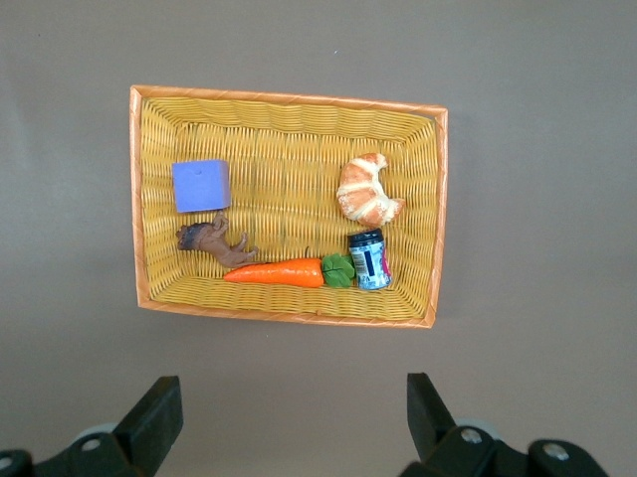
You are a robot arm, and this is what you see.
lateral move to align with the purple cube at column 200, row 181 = left 13.6 cm
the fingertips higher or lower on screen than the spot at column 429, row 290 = lower
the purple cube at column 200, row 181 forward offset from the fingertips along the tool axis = 33.1 cm
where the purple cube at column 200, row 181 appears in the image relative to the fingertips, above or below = above
